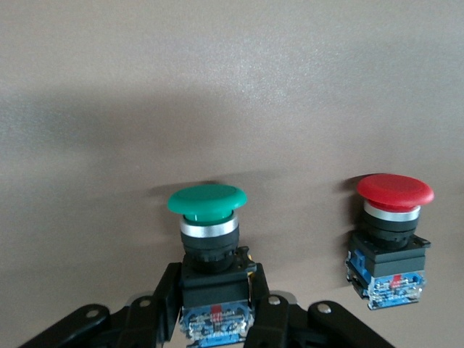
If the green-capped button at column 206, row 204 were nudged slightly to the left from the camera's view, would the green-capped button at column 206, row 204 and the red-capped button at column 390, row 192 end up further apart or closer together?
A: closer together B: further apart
B
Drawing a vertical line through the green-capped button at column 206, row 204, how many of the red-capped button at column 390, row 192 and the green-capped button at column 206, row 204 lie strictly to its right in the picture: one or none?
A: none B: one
B
